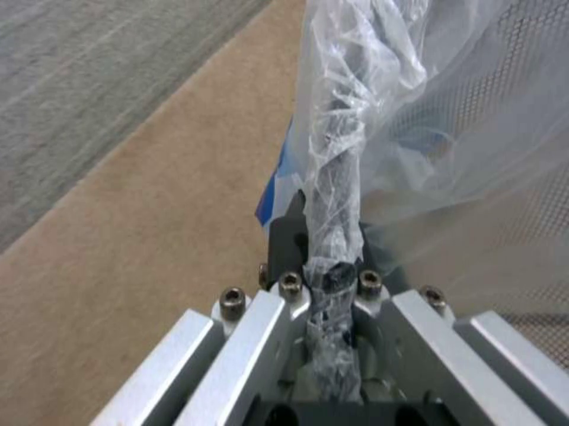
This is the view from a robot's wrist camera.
Which has the larger distance to the camera, the point at <211, 173> or the point at <217, 402>?
point at <211, 173>
Tell me the distance from the camera to the point at <439, 326>. Measure in m.
0.079
Depth to the point at <75, 301>, please. Measure in m.
0.372
Say the depth of the point at <290, 72>. Measure in m.
0.606
Can you tell me which is farther away, the point at <527, 148> or the point at <93, 93>?
point at <93, 93>
dist the point at <75, 301> to the point at <211, 173>? Measure in m.
0.233
